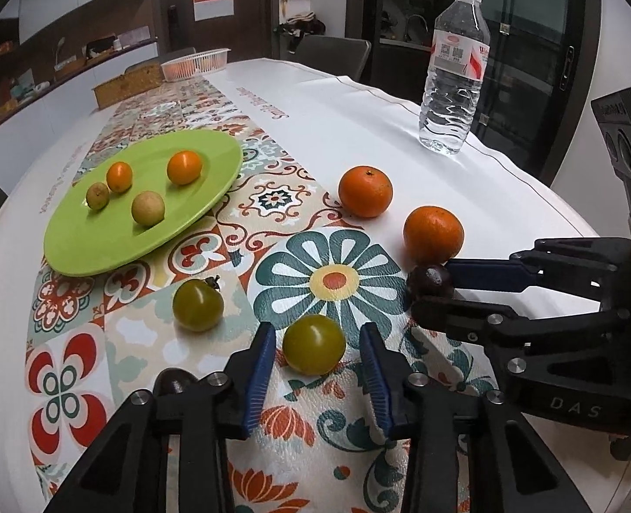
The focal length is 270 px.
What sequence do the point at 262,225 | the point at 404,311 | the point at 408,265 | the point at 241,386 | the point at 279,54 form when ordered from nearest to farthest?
the point at 241,386
the point at 404,311
the point at 408,265
the point at 262,225
the point at 279,54

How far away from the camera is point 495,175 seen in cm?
26.3

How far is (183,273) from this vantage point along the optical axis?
15.8 centimetres

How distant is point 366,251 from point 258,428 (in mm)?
122

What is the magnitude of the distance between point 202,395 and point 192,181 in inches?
7.80

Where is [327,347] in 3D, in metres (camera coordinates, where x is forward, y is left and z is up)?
(0.110, -0.005, -0.039)

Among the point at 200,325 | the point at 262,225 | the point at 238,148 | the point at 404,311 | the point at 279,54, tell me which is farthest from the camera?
the point at 279,54

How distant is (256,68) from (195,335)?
863 millimetres

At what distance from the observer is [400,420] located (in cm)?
6.3

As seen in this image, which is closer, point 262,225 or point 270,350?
point 270,350

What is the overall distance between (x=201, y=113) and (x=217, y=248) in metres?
0.34

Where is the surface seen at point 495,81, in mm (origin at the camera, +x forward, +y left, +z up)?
(857, -856, 838)

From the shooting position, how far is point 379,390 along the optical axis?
0.08 metres

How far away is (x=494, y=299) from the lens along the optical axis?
0.485 feet

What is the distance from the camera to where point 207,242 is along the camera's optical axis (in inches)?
6.88

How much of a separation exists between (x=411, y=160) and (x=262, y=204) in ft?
0.56

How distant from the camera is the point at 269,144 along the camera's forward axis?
0.28 meters

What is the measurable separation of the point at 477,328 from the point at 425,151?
0.25 meters

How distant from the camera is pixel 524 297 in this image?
149 mm

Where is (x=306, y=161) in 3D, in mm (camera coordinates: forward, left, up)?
(250, 9, 93)

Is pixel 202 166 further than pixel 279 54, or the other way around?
pixel 279 54

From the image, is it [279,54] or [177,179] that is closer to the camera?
[177,179]

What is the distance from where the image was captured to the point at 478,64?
0.615ft
